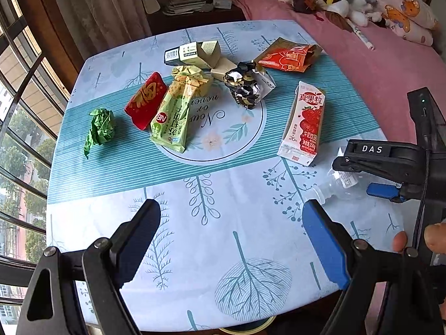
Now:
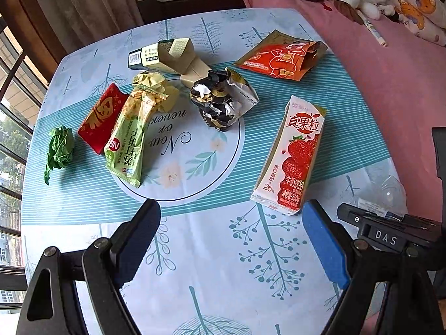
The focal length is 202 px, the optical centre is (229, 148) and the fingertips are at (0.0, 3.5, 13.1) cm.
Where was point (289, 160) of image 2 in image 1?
[303, 121]
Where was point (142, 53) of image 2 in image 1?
[180, 50]
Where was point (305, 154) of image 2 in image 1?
[315, 118]
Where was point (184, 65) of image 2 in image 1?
[213, 62]
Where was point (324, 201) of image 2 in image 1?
[331, 155]
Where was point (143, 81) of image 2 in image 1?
[183, 71]
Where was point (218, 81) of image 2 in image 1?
[247, 69]
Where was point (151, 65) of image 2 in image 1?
[188, 60]
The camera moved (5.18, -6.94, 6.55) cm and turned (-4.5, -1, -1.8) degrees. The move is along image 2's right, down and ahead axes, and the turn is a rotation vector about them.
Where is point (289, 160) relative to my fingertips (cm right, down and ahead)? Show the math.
In image 1: (303, 121)
Lens distortion: small
Corrected for the turn = (303, 121) rotated by (4.5, 1, 1.8) degrees = (309, 107)
Disparity in y = 107 − 160 = -53 px
Pixels from centre = 107 − 148 = -41 px
Depth = (focal length × move down − pixels from centre × move ahead) / disparity = (202 × (-6.94) − (-41) × 6.55) / (-53) = (-1401.88 − (-268.55)) / (-53) = -1133.33 / (-53) = 21.4 cm
Right of the camera ≈ 6.5 cm
Down from the camera ≈ 1.4 cm
From the fingertips = (right, down, depth) − fingertips = (6.5, 1.4, 21.4) − (0.0, 3.5, 13.1) = (6.5, -2.1, 8.3) cm
Between the fingers? no
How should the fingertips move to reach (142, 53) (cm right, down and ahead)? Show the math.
In image 1: (180, 50)
Lens distortion: too large to triangulate
Depth by eye ≈ 26.1 cm
Right of the camera ≈ -13.1 cm
Down from the camera ≈ -14.3 cm
From the fingertips = (right, down, depth) − fingertips = (-13.1, -14.3, 26.1) − (0.0, 3.5, 13.1) = (-13.1, -17.8, 13.0) cm
Between the fingers? no
